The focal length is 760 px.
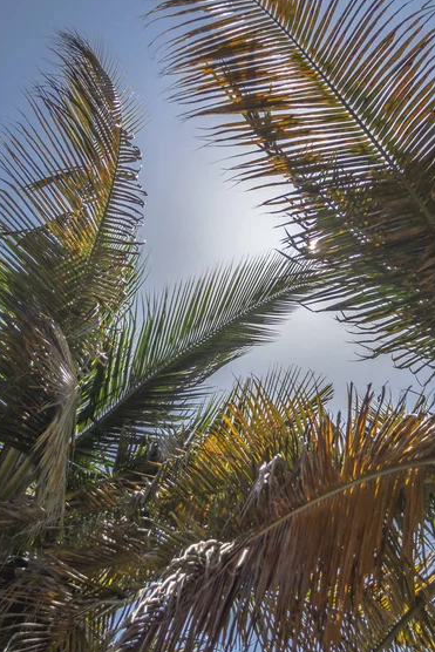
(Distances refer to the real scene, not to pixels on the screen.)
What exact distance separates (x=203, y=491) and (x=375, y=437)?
1.08 metres

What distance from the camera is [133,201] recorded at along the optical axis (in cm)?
483

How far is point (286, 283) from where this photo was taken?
5769 mm

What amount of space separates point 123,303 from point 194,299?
65cm

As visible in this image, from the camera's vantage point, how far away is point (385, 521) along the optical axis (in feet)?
9.22

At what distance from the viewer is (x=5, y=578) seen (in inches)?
173

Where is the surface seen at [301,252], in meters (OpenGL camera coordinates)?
(0.28, 0.24, -2.50)

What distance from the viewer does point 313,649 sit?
105 inches

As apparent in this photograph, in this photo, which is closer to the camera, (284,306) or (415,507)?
(415,507)

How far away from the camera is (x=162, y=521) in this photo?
12.0 ft

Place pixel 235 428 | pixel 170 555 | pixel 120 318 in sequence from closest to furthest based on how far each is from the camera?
pixel 170 555 → pixel 235 428 → pixel 120 318

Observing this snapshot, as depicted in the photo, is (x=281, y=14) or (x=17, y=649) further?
(x=17, y=649)

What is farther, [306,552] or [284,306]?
[284,306]

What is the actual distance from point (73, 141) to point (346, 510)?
9.49ft

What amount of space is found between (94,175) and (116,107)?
0.59 metres

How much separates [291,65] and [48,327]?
7.37ft

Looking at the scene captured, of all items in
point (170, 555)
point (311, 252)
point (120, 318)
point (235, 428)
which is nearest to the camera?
point (311, 252)

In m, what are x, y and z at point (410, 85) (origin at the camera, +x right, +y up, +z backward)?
(0.61, 0.76, -2.39)

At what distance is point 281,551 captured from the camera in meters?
2.62

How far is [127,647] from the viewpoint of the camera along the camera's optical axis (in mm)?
2500

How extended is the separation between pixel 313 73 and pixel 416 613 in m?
2.10

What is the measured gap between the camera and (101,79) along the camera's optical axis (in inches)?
196

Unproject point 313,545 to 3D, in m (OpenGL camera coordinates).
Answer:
(0.34, -0.78, -2.67)
